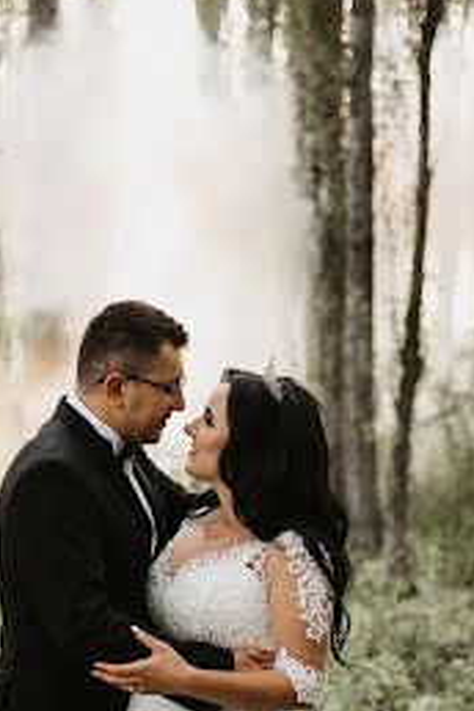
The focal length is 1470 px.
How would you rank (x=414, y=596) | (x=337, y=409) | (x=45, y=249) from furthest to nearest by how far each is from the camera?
(x=45, y=249) > (x=337, y=409) > (x=414, y=596)

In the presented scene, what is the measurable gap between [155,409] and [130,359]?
172 mm

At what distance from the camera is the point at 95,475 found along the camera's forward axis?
167 inches

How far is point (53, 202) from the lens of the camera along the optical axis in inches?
1311

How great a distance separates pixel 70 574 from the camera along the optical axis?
399 cm

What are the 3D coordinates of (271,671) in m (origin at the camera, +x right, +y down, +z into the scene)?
(0.10, 0.89, 4.07)

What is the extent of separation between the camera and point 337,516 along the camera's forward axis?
4394mm

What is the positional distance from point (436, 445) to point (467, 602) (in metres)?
10.6

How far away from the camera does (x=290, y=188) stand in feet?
114

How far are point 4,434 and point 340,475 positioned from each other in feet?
13.9

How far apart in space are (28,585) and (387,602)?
30.8ft

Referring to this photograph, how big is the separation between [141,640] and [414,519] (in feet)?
52.6

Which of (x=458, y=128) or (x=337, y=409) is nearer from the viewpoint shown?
(x=337, y=409)

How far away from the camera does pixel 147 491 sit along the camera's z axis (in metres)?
4.57

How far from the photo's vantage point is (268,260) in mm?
36582

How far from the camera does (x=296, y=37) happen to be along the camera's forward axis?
22.4 meters

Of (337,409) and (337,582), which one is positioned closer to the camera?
(337,582)

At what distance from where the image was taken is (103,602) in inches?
156

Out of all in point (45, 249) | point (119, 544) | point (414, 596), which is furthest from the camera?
point (45, 249)

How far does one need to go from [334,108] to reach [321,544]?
16.4 m

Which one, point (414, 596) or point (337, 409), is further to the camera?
point (337, 409)

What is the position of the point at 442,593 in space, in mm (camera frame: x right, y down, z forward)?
(1929, 2232, 13658)

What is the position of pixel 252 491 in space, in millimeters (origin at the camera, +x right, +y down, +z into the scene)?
(44, 394, 4228)
